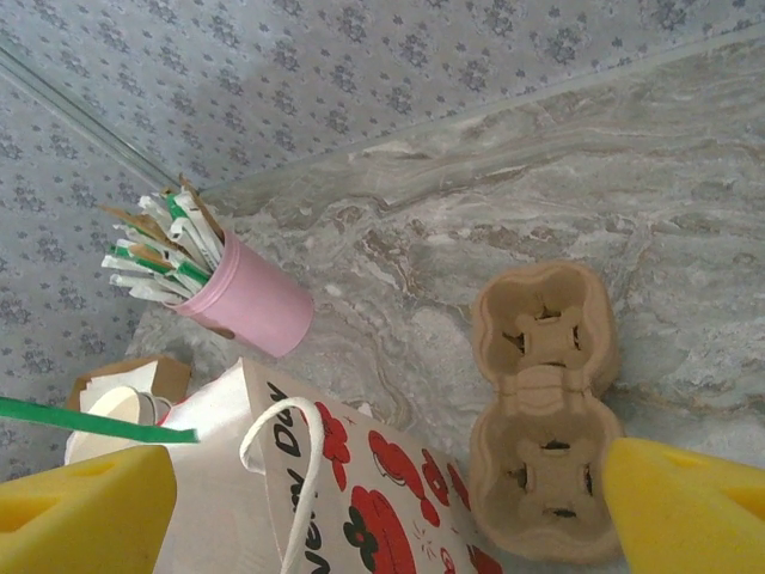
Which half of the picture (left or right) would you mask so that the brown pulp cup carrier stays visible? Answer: left
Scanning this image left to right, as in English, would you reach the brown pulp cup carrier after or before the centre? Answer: after
